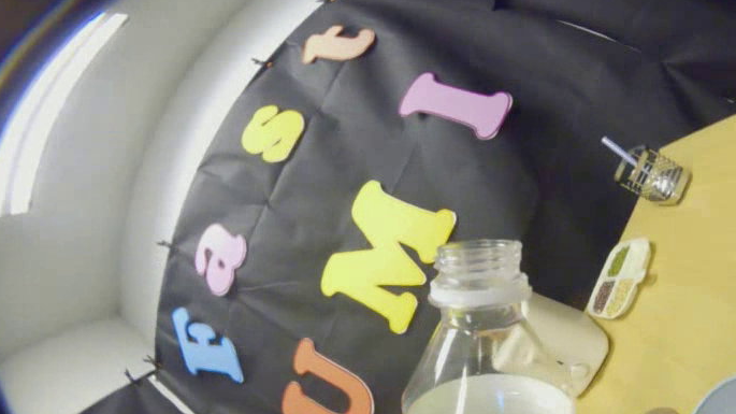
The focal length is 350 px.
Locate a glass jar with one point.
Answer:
[653,174]

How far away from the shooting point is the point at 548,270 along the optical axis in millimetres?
690

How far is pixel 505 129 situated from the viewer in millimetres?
818

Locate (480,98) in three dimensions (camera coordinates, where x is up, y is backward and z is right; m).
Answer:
(0.349, -0.868, 0.271)

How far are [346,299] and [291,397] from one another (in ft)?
1.32

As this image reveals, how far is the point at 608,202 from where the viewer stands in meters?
0.67

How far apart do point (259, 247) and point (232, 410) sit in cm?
62.7

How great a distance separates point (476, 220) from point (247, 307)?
2.488ft

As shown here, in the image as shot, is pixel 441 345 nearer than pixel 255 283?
Yes

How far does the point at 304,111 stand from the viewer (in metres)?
1.11

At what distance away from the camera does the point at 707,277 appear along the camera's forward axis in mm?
256

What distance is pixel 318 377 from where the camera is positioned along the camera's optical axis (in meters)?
0.87

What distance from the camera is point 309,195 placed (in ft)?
3.32

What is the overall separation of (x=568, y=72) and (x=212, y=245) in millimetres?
1262

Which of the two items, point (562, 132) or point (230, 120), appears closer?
point (562, 132)

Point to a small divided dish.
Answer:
[620,277]

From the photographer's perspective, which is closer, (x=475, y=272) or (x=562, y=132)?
(x=475, y=272)

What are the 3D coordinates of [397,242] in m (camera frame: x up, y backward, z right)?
(-0.102, -0.869, 0.073)

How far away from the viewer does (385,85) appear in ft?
3.30
